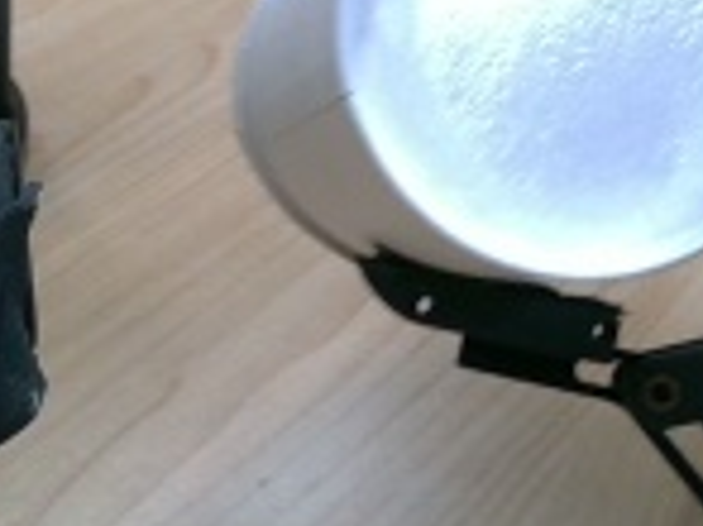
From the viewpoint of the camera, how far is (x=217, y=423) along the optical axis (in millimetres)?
253

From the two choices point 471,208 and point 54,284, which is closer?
point 471,208

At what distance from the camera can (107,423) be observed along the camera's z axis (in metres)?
0.246

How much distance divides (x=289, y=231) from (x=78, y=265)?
0.204ft

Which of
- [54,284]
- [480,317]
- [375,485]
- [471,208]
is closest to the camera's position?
[471,208]

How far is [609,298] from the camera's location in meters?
0.314

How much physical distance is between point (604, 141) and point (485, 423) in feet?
0.556

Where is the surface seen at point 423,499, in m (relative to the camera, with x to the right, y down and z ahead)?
(0.017, 0.055, 0.250)

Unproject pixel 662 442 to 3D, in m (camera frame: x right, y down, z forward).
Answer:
(0.046, 0.026, 0.157)

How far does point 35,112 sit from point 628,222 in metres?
0.252

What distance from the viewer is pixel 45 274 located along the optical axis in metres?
0.275

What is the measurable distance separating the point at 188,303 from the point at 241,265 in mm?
22

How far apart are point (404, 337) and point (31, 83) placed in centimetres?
14.9

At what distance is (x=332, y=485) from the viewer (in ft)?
0.811

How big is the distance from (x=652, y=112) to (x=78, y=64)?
0.269 metres

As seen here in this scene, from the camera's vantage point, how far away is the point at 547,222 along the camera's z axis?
10.9 cm

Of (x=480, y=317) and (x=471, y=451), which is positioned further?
(x=471, y=451)

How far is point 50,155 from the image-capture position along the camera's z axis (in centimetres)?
30.9

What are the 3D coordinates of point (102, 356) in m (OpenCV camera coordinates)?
(-0.062, 0.023, 0.260)

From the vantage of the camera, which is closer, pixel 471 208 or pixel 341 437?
pixel 471 208

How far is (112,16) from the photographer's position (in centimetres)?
36.9

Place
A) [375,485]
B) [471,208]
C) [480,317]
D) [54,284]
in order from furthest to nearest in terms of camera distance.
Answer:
[54,284] > [375,485] > [480,317] > [471,208]

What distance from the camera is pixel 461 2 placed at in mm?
109
